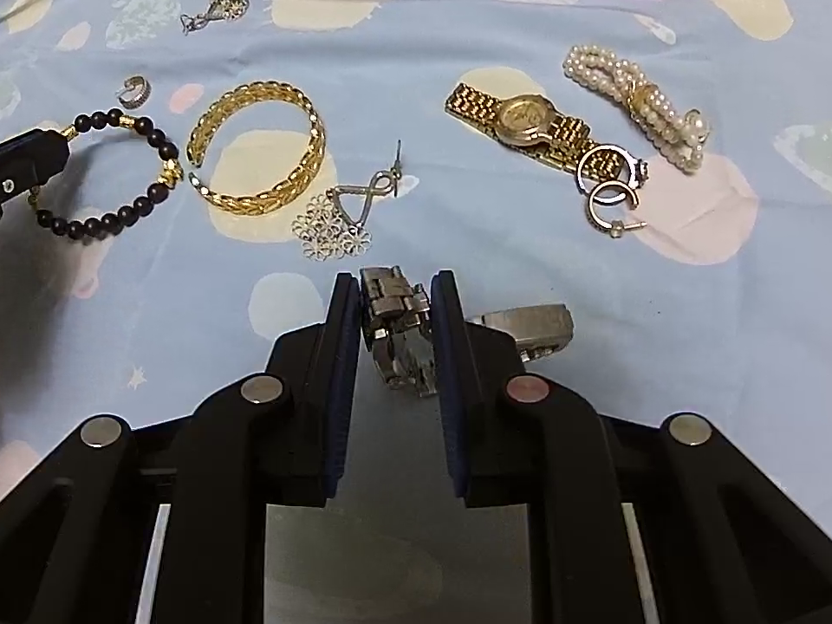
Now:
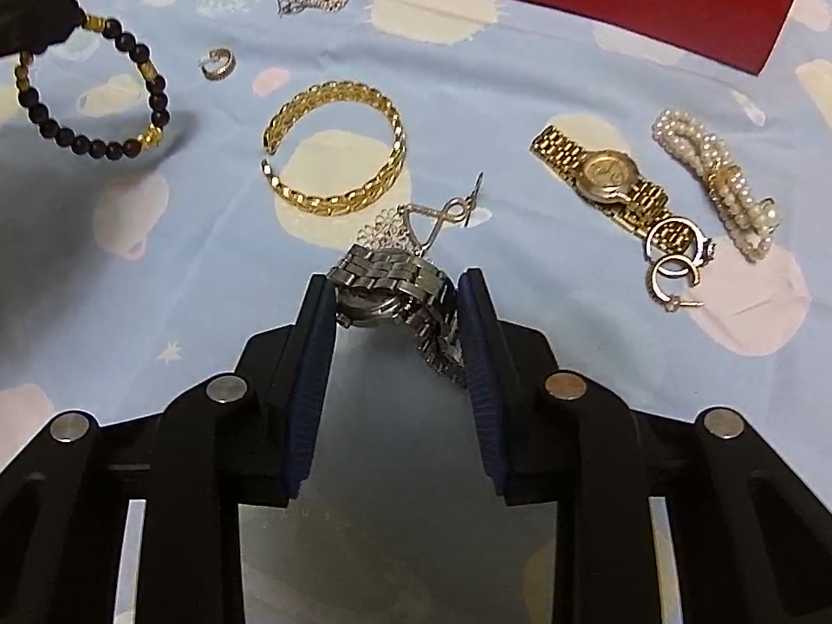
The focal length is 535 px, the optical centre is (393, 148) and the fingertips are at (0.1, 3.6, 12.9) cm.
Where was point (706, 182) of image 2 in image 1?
[625, 106]
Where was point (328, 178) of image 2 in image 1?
[255, 177]
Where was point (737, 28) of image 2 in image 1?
out of view
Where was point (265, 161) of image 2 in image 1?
[192, 174]
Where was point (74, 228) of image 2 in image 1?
[30, 280]
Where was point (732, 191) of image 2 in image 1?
[653, 109]
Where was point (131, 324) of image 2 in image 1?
[98, 357]
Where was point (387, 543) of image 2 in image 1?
[385, 523]
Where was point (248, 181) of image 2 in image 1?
[181, 198]
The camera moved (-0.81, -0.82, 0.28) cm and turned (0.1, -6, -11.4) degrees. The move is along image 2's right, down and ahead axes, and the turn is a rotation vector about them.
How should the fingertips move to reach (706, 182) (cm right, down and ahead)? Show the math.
Match in image 1: (625, 106)
Lens distortion: too large to triangulate
Depth by eye ≈ 16.4 cm
Right of the camera ≈ 11.0 cm
Down from the camera ≈ 1.2 cm
From the fingertips = (right, down, depth) − fingertips = (11.0, 1.2, 16.4) − (0.1, 3.6, 12.9) = (10.9, -2.4, 3.5) cm
Is that point where the fingertips would close? no
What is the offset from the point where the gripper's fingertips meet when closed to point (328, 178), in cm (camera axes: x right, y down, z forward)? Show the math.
Match in image 1: (255, 177)
Lens distortion: small
With the camera's turn undone = (255, 177) rotated by (-0.1, 6, 11.4) degrees = (310, 156)
Parallax in y = 156 − 178 = -22 px
Pixels from centre = 156 − 148 = 8 px
Depth = (focal length × move down − pixels from centre × move ahead) / parallax = (535 × (-0.82) − 8 × 0.28) / (-22) = (-438.7 − 2.24) / (-22) = -440.94 / (-22) = 20.0 cm
Right of the camera = (x − centre x) × depth / focal length = (328 − 393) × 20.0 / 535 = -2.4 cm
Down from the camera = (y − centre y) × depth / focal length = (178 − 148) × 20.0 / 535 = 1.1 cm
From the fingertips = (right, down, depth) − fingertips = (-2.4, 1.1, 20.0) − (0.1, 3.6, 12.9) = (-2.5, -2.5, 7.1) cm
Is that point where the fingertips would close? no
